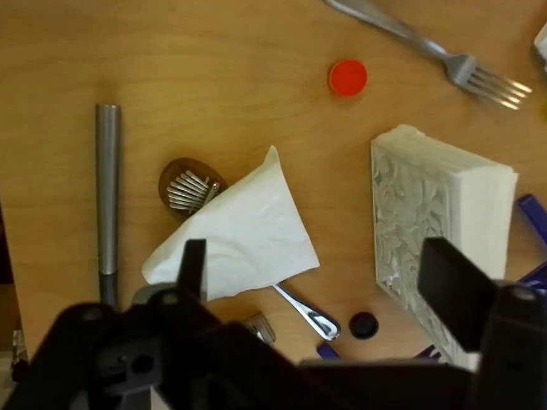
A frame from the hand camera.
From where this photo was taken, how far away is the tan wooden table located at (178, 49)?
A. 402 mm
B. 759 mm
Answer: A
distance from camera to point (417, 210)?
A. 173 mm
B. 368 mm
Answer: B
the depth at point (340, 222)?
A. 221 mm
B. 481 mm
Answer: B
